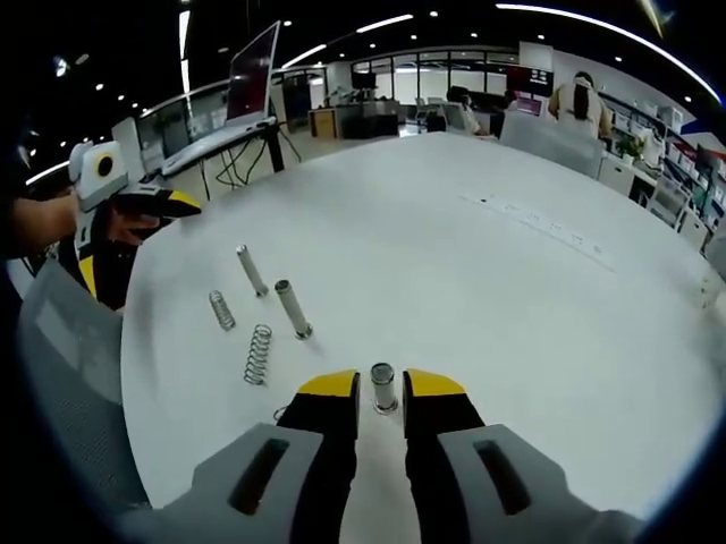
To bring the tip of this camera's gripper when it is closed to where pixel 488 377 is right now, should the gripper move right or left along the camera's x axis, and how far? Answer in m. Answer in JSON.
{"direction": "right", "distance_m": 0.082}

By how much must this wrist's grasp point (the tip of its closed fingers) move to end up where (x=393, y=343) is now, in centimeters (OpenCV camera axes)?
(1.2, -0.1, 5.9)

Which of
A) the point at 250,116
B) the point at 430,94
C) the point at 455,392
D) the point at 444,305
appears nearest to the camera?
the point at 455,392

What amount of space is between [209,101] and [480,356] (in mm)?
6193

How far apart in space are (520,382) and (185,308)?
347mm

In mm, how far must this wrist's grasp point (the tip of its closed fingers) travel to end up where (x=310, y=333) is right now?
90

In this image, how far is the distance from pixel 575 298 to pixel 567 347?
0.073m

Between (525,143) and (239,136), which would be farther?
(525,143)

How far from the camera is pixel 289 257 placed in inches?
11.06

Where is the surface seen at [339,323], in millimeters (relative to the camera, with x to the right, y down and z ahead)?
(-29, 49, 203)

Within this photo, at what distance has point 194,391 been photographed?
0.145 metres

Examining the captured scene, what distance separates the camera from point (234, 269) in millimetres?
272

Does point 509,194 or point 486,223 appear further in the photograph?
point 509,194

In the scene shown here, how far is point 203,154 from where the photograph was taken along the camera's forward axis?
33.9 cm

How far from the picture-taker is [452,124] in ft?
6.829

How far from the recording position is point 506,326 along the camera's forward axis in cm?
18.4

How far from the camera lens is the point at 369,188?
16.85 inches

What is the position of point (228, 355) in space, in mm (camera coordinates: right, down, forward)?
(-130, 79, 178)

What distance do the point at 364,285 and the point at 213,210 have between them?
1.391 ft

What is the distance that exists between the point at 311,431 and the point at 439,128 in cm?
459.5

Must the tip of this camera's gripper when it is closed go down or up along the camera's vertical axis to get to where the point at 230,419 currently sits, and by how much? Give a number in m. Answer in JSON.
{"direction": "down", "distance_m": 0.055}

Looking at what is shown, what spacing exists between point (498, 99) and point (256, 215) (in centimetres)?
534.6

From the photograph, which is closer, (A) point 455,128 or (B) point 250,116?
(B) point 250,116

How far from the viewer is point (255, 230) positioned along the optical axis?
0.343 meters

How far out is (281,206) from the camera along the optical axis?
400 mm

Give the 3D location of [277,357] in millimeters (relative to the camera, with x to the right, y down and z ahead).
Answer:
(-79, 75, 178)

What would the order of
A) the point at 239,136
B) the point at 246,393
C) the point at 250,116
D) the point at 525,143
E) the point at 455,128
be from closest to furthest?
the point at 246,393 → the point at 239,136 → the point at 250,116 → the point at 525,143 → the point at 455,128
